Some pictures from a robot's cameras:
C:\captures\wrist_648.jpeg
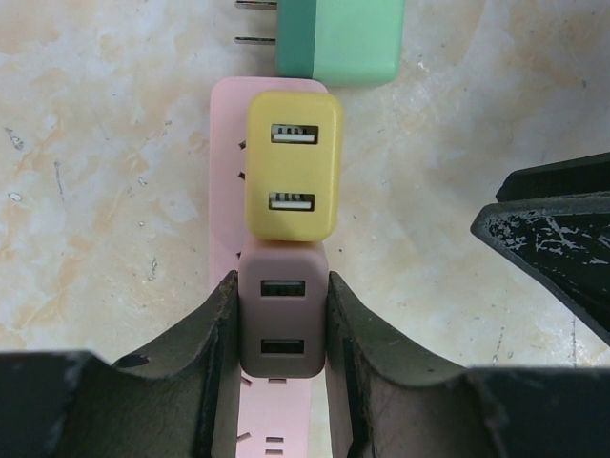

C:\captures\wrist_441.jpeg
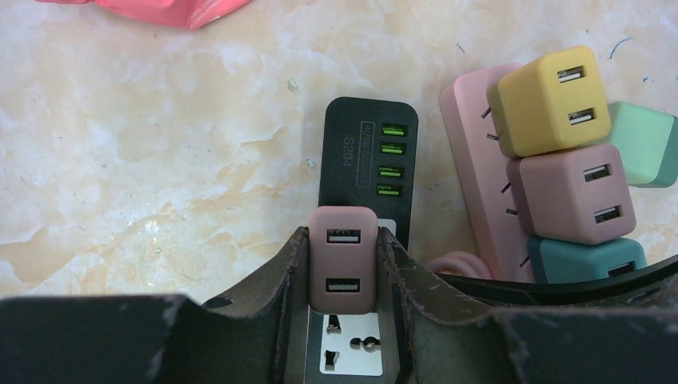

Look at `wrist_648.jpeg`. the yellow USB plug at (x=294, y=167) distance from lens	109mm
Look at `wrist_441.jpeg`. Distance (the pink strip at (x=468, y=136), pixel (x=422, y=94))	42mm
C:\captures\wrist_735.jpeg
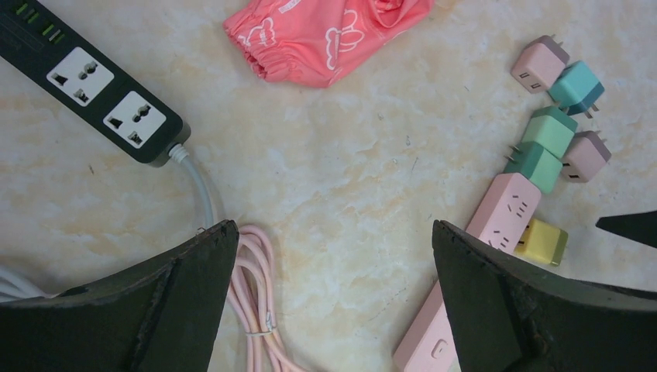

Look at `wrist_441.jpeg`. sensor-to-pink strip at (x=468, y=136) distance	180mm
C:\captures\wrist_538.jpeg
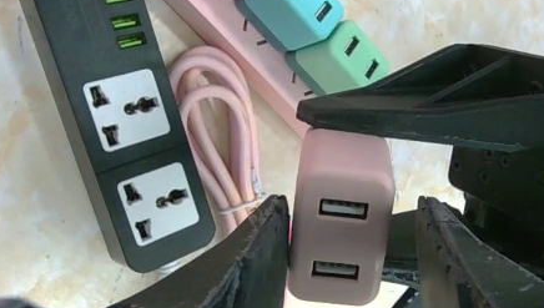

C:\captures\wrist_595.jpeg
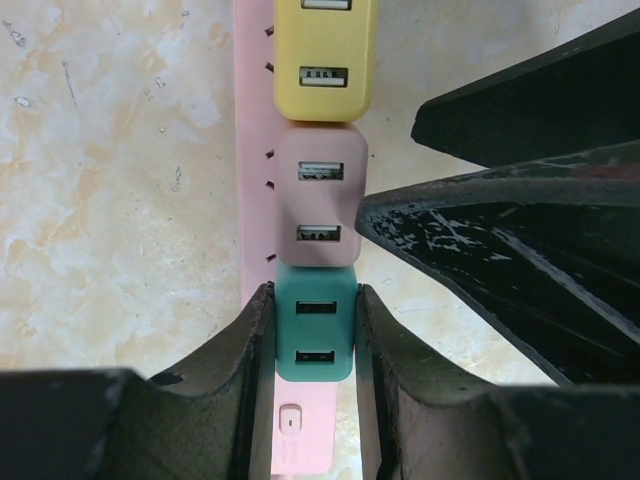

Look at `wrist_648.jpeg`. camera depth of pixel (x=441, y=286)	198mm
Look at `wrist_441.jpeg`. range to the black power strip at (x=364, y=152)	173mm
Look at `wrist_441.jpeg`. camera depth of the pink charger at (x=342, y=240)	126mm
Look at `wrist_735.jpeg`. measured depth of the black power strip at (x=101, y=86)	255mm
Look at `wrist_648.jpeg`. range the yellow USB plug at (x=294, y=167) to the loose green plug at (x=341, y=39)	64mm
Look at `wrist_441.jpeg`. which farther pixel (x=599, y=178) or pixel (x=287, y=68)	pixel (x=287, y=68)
